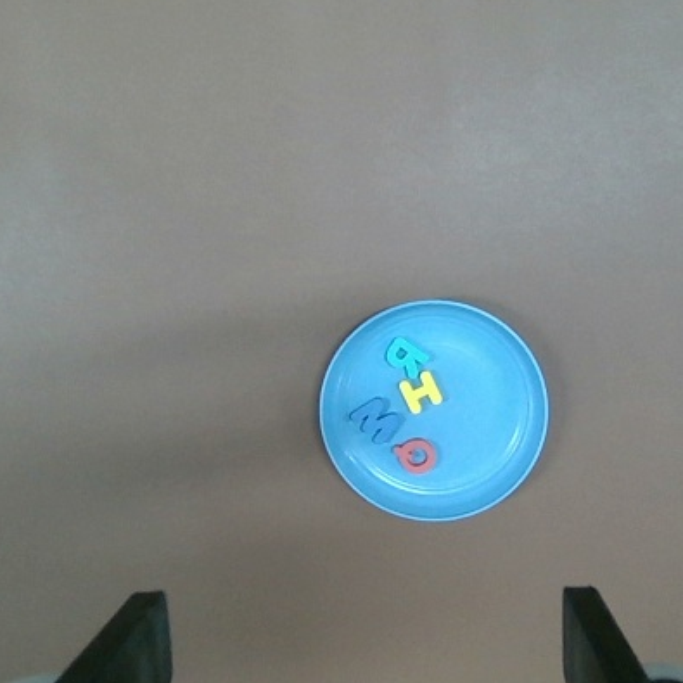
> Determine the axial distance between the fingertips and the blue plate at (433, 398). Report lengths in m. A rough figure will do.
0.43 m
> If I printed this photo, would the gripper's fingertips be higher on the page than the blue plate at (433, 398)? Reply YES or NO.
NO
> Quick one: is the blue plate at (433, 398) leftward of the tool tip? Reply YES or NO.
NO
